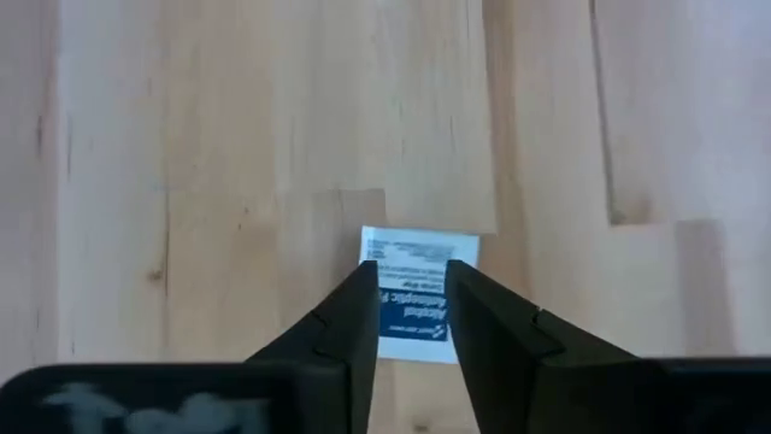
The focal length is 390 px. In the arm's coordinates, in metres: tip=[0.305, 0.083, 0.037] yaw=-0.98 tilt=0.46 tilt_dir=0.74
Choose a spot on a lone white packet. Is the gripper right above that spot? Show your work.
Lone white packet: pixel (419, 293)
Going straight down, the gripper lands at: (418, 275)
Offset right in the picture ~ 0.001 m
Offset up in the picture ~ -0.006 m
Picture right, in the arm's axes = (cos(yaw), sin(yaw)) = (cos(-0.98), sin(-0.98)) = (0.557, -0.830)
Picture up, in the arm's axes = (-sin(yaw), cos(yaw)) = (0.830, 0.557)
Move = offset right * picture right + offset up * picture up = 0.001 * (0.557, -0.830) + (-0.006) * (0.830, 0.557) = (-0.004, -0.004) m
Goal = tip + move = (0.305, 0.083) + (-0.004, -0.004) = (0.301, 0.079) m
Distance to move = sqrt((-0.004)**2 + (-0.004)**2) = 0.006 m
Lined up (within 0.02 m)? 0.006 < 0.02, so yes
